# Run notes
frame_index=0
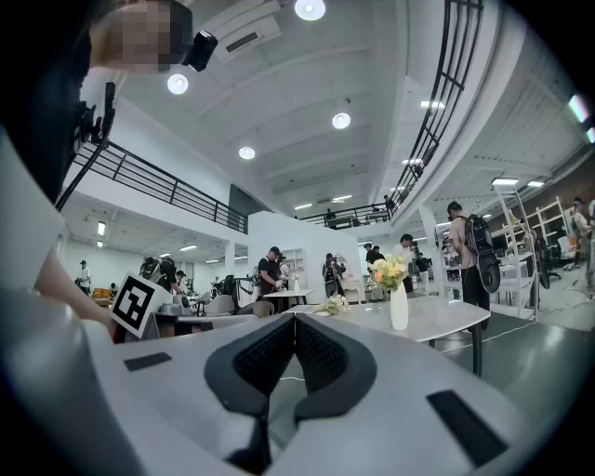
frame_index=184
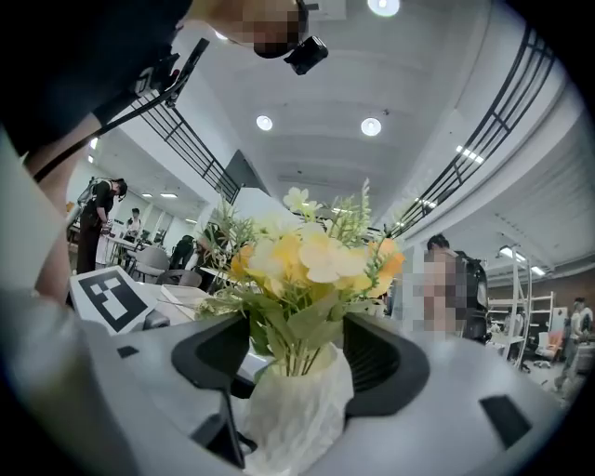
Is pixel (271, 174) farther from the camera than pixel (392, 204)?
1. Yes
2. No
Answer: 1
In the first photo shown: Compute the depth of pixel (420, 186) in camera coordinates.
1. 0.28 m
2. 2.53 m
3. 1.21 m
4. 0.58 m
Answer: 2
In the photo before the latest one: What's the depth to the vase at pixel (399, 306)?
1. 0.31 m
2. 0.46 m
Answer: 2
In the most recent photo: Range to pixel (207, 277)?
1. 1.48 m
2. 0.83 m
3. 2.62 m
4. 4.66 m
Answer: 1
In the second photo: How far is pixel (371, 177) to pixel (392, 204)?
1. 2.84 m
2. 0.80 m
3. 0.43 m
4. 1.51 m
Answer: 4
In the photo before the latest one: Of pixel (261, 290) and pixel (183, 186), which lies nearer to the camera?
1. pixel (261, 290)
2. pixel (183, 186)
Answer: 1
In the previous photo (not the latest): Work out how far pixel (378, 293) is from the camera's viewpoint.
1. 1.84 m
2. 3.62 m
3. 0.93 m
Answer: 2
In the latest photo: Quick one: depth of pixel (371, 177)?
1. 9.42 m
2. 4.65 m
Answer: 2
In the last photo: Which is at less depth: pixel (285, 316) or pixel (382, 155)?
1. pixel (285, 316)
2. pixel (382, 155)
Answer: 1
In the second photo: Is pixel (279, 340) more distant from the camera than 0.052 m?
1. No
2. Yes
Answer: 2
